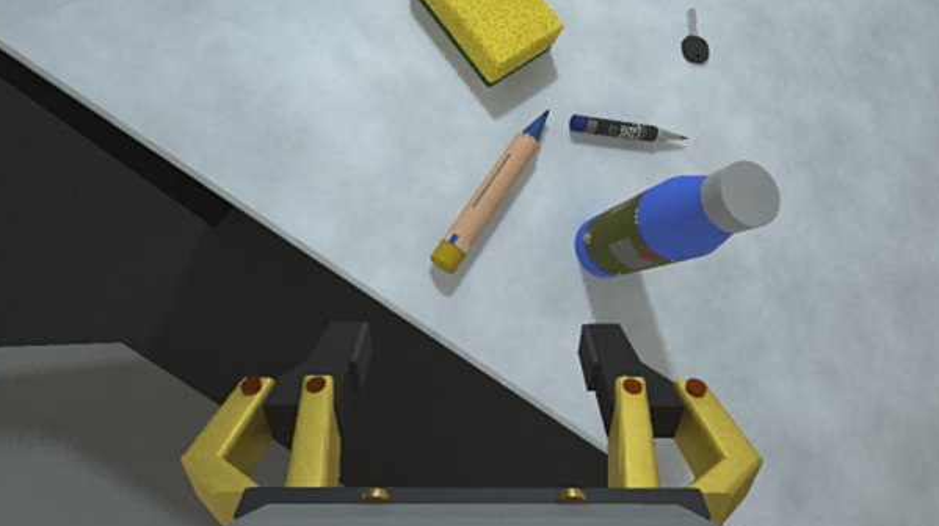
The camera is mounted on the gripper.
Give the two-axis move, ignoring depth, that centers the gripper on the sponge. (in cm)
right 0.4, up 6.5
As viewed from the wrist camera, by how much is the key above or below the gripper's line? (in cm)
up 3.0
Which direction and how far sideways to align the fingertips with the marker seen at (x=621, y=129)? (in cm)
right 10.4
